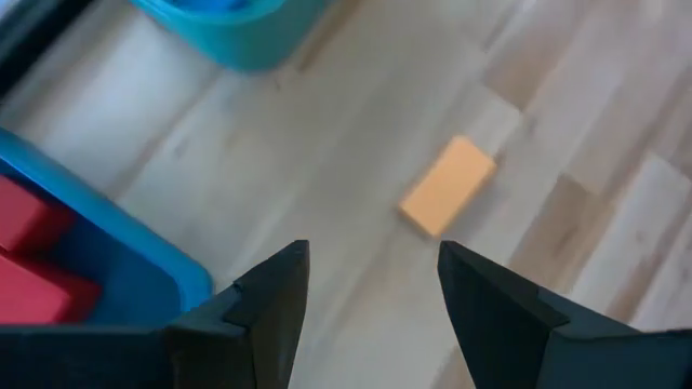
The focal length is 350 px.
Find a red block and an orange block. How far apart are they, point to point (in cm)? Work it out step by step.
Red block: pixel (37, 219), depth ~ 18.2 cm
Orange block: pixel (462, 169), depth ~ 21.2 cm
Gap in the image plane ~ 23.4 cm
Depth gap = 21.2 - 18.2 = 3.0 cm
Straight-line distance = sqrt(gap in the image plane**2 + depth gap**2) = sqrt(23.4**2 + 3.0**2) = 23.6 cm
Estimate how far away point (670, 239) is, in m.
0.228
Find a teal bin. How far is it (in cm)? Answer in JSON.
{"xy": [249, 34], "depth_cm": 16.4}
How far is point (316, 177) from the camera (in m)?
0.221
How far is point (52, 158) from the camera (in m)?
0.213
